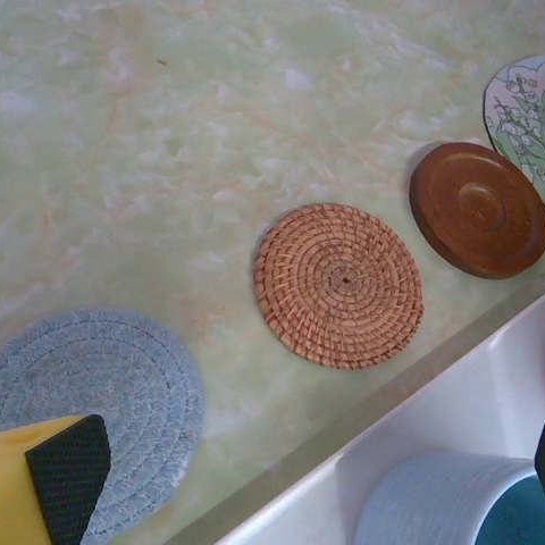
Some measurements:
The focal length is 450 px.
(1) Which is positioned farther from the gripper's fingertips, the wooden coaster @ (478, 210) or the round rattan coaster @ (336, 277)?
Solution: the wooden coaster
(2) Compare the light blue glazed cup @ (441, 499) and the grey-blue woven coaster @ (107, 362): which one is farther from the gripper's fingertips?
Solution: the grey-blue woven coaster
